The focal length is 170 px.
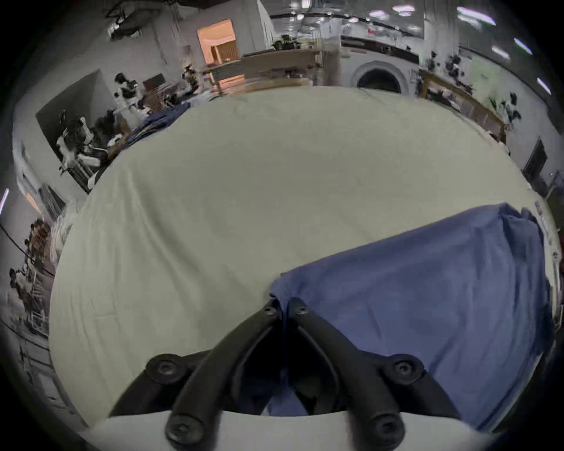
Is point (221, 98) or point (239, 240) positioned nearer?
point (239, 240)

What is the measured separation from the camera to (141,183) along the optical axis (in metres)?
0.24

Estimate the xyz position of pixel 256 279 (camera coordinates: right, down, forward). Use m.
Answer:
(-0.021, 0.044, 0.134)

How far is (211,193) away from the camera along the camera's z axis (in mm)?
194

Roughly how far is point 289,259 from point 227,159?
0.599 ft

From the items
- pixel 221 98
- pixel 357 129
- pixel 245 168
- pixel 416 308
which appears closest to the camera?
pixel 416 308

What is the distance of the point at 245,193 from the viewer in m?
0.19

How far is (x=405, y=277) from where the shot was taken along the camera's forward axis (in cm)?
10.9

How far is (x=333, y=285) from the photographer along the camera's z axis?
0.378 feet

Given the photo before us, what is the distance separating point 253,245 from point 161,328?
125 millimetres

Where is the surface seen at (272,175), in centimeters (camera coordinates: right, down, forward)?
(-1.2, -6.2, 20.0)

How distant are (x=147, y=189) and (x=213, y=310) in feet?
0.80

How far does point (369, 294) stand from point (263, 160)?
20.3 cm

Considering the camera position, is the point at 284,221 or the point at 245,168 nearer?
the point at 284,221

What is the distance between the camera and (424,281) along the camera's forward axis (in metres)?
0.10

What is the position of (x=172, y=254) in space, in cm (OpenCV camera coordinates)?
(-11.7, 3.1, 15.3)

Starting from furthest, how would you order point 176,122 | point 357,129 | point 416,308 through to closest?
point 176,122 → point 357,129 → point 416,308

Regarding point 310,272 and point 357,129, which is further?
point 357,129

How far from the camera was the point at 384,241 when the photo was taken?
0.13 metres

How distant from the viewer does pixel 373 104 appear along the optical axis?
0.35 metres

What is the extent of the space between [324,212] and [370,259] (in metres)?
0.07

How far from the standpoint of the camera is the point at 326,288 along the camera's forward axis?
11.5 cm

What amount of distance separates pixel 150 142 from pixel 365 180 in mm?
585
